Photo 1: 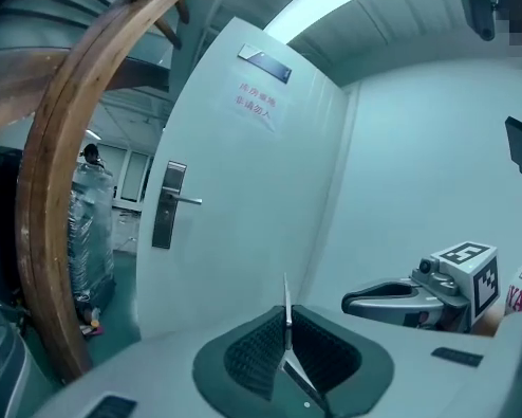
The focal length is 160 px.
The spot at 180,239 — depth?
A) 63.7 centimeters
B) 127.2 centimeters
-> A)
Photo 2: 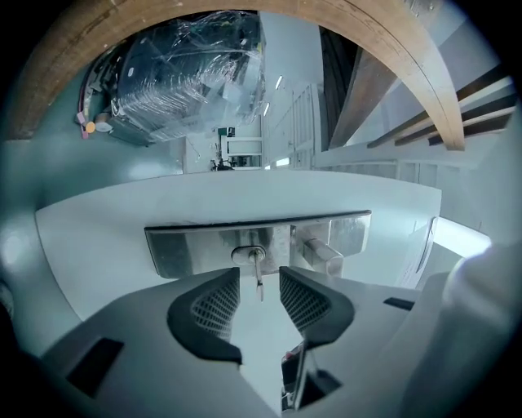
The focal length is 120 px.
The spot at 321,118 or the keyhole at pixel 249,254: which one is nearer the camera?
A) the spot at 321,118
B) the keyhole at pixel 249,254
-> B)
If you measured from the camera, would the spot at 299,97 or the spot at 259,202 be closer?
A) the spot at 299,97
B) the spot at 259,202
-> B)
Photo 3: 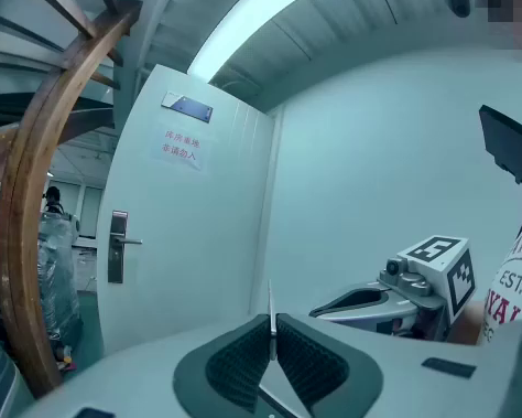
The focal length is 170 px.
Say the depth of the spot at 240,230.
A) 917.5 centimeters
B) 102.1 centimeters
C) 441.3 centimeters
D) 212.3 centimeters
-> B)
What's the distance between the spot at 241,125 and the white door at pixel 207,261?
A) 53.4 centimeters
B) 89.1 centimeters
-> B)
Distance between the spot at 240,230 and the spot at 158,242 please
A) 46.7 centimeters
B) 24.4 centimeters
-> A)
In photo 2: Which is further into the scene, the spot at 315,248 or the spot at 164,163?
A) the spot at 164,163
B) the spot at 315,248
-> A)
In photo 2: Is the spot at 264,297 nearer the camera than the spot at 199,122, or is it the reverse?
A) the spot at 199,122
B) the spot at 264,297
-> B)
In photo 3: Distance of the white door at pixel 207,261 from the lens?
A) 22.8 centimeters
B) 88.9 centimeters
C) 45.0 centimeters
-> B)
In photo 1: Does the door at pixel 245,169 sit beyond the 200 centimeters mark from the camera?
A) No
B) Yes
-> A)
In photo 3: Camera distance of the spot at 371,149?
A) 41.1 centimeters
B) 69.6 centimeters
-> B)
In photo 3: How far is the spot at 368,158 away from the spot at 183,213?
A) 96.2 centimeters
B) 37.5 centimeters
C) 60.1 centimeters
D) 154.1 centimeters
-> A)
